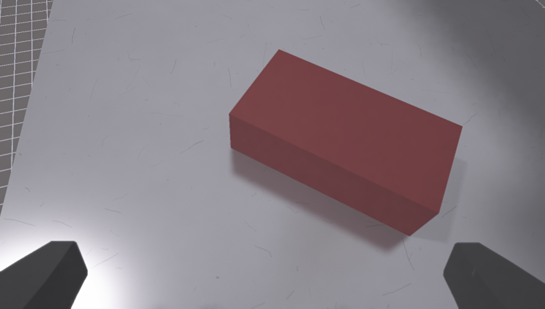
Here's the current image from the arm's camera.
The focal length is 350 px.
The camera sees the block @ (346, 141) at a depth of 16.8 cm.
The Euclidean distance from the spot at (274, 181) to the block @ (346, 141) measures 4.6 cm.
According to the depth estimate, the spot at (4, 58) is 22.2 cm from the camera.
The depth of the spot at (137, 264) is 16.1 cm.
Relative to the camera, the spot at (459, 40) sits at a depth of 26.4 cm.
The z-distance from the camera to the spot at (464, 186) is 19.7 cm.
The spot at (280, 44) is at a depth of 24.8 cm.
